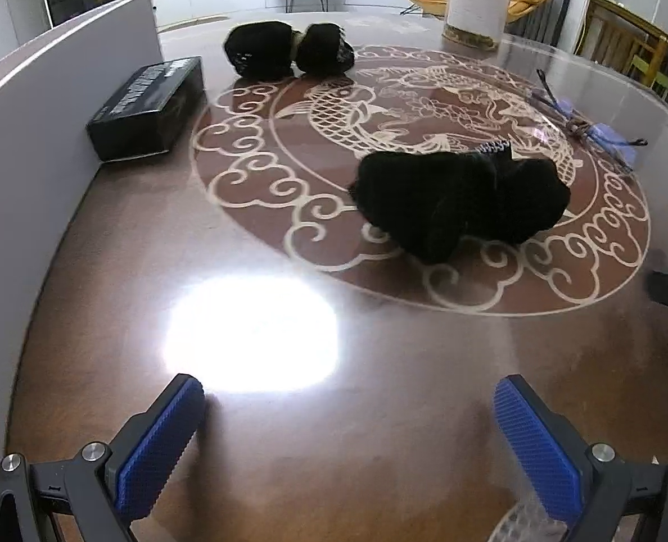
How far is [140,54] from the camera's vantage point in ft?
0.77

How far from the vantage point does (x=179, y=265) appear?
0.16 metres

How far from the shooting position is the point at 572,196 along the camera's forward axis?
0.650ft

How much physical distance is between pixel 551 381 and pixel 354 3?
3.11 metres

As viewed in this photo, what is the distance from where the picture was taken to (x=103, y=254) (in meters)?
0.17

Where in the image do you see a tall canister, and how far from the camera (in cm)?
[477, 5], 32.6 cm

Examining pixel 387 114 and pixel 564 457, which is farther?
pixel 387 114

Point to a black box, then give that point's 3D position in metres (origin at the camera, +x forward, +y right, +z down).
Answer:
(148, 109), at (0.187, -0.124, -0.107)

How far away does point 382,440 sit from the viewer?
0.12 meters

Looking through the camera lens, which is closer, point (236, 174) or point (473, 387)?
point (473, 387)

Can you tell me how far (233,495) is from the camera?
0.10 m

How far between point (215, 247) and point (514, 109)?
0.937ft

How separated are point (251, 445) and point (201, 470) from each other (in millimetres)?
23

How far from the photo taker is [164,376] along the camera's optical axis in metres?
0.13

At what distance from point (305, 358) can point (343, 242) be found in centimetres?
6.2

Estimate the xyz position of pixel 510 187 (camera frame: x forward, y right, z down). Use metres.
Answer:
(0.146, 0.084, -0.041)

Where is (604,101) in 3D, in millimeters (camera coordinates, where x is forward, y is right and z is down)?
(330, 375, -243)

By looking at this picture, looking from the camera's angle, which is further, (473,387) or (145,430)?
(473,387)

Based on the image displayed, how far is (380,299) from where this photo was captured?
15.1 cm
